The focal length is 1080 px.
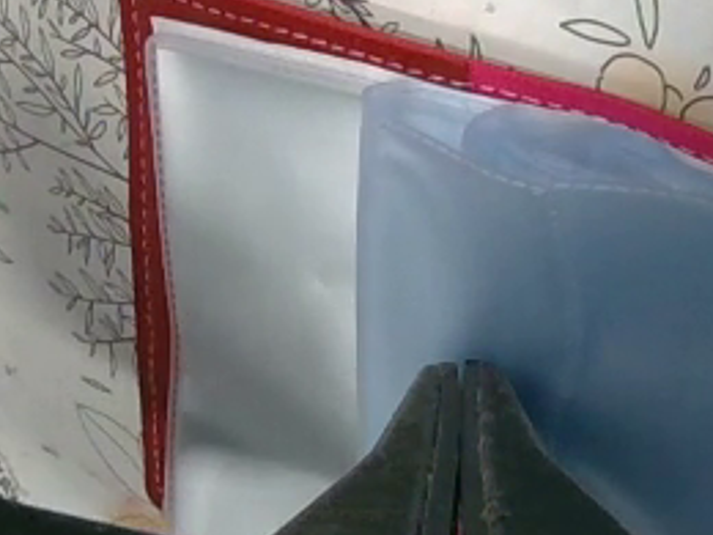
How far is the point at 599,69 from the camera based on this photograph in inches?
4.97

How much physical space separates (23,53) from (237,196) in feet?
0.168

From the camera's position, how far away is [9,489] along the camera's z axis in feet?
0.820

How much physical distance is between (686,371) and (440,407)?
0.032 metres

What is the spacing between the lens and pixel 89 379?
21.5 centimetres

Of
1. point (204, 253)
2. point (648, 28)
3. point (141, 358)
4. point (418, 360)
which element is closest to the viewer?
point (648, 28)

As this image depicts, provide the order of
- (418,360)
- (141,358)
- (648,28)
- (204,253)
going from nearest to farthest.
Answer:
(648,28), (418,360), (204,253), (141,358)

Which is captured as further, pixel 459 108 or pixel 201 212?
pixel 201 212

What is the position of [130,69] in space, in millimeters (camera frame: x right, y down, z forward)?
(-35, -31, 175)

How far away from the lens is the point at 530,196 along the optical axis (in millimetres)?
134

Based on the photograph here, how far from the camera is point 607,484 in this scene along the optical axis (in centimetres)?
14.5

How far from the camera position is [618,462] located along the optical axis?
0.468 ft

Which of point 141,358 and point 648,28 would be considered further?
point 141,358

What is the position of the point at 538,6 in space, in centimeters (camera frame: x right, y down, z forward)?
(2.2, -3.1, 12.8)

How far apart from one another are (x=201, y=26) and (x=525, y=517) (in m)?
0.098

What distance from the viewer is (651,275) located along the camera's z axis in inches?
5.09

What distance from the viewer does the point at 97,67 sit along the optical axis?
0.179 metres

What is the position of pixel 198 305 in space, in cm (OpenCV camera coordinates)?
(-2.6, 0.6, 18.2)

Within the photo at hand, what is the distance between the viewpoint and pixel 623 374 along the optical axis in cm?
13.7

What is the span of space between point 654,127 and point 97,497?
0.151m
